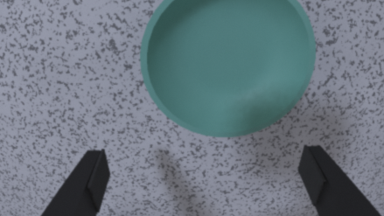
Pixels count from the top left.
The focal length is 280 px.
- depth check: pixel (149, 58) beyond pixel (380, 157)?
- No.
- The bowl at (227, 53) vs pixel (52, 128), which is nearer the lens?
- The bowl at (227, 53) sits closer.
- Check whether pixel (316, 1) lies at a greater depth than pixel (127, 152).
- No.
- If I drew a straight line from pixel (149, 58) to pixel (52, 128), how long would it be?
- ~8.7 centimeters
- From this vantage point, how far off is pixel (341, 145)?
- Roughly 17.3 centimeters from the viewpoint.
- Range to pixel (357, 156)?
- Looks like 17.9 centimeters.
